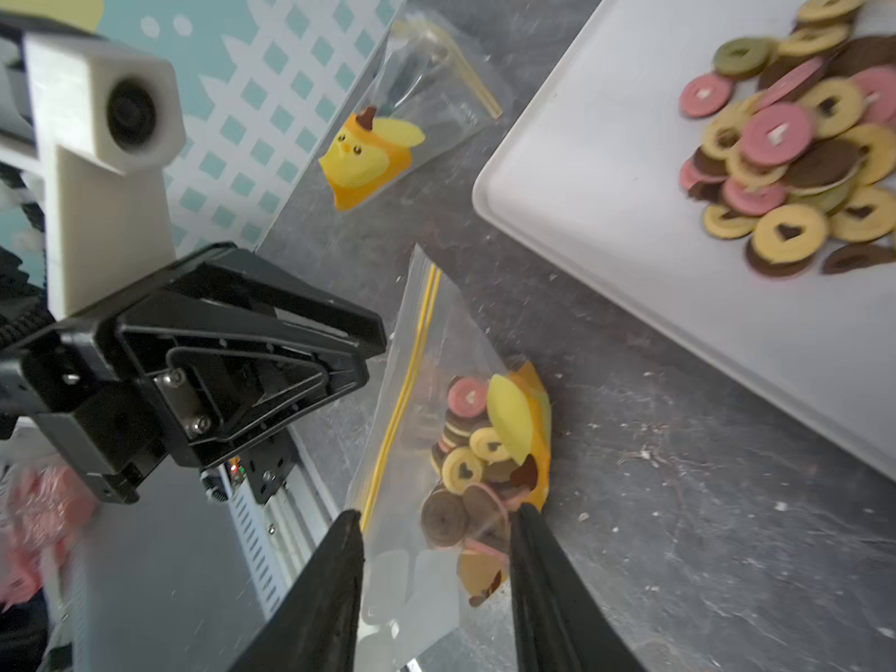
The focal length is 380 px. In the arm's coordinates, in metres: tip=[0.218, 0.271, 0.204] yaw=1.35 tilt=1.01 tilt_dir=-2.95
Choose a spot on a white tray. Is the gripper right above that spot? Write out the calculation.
White tray: pixel (856, 348)
Spot straight below the gripper: (593, 520)
Error right in the image ≈ 0.145 m
Error up in the image ≈ 0.079 m
Image right, in the arm's axes = (cos(yaw), sin(yaw)) = (cos(1.35), sin(1.35)) = (0.219, 0.976)
Image up, in the arm's axes = (-sin(yaw), cos(yaw)) = (-0.976, 0.219)
Move = error right * image right + error up * image up = 0.145 * (0.219, 0.976) + 0.079 * (-0.976, 0.219) = (-0.045, 0.159) m
Target = tip + move = (0.218, 0.271) + (-0.045, 0.159) = (0.173, 0.430) m
Distance to move = sqrt((-0.045)^2 + 0.159^2) = 0.165 m
Lined up (within 0.02 m)? 0.165 >= 0.02, so no
